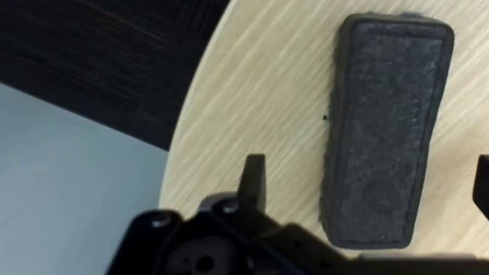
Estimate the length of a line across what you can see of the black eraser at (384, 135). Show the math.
True span ≈ 12.2 cm
Opposite edges: (371, 249), (398, 15)
Span in pixels = √((398 - 371)² + (249 - 15)²) = 236 px
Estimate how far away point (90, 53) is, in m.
0.885
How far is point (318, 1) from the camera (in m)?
0.190
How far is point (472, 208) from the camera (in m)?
0.248
